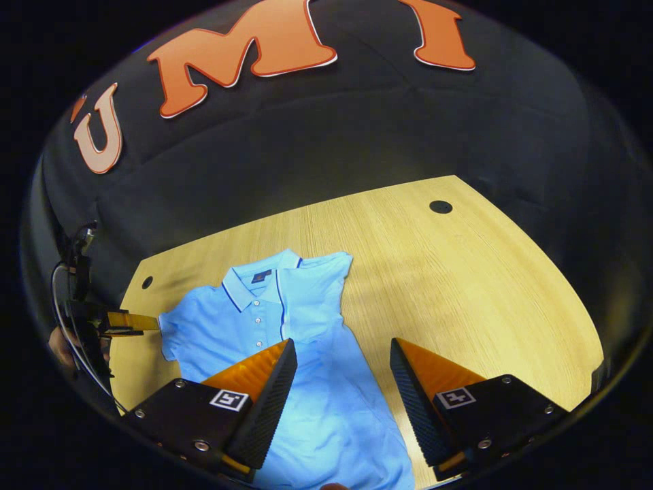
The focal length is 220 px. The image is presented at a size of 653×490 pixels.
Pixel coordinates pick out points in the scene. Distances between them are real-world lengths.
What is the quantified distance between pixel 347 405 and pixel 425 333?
143mm

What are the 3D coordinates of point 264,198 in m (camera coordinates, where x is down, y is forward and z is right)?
(-0.128, 0.503, -0.150)

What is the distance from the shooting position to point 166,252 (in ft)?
1.86

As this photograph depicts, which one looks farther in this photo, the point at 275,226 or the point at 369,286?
the point at 275,226

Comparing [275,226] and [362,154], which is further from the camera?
[275,226]

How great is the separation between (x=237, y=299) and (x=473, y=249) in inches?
17.08

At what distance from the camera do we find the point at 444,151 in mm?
433

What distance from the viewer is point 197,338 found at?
30.5cm

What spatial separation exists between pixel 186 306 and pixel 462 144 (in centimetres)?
75.6

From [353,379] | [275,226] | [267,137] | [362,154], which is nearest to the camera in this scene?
[353,379]

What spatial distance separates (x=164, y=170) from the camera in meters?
0.37

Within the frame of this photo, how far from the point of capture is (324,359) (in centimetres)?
23.9

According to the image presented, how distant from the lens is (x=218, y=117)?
30.5 cm

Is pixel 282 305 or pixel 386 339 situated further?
pixel 282 305

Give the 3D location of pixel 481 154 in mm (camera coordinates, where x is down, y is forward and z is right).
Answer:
(-283, 427, 411)

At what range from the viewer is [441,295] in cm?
27.4

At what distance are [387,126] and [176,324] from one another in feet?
2.04

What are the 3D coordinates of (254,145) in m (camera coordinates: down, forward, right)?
(-0.225, 0.377, -0.147)

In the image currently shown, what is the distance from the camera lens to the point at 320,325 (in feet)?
0.91

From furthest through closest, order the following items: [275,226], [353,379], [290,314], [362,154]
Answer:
1. [275,226]
2. [362,154]
3. [290,314]
4. [353,379]

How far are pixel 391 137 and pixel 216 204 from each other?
1.451ft

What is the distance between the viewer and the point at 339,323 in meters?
0.27

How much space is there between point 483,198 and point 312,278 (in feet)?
1.48
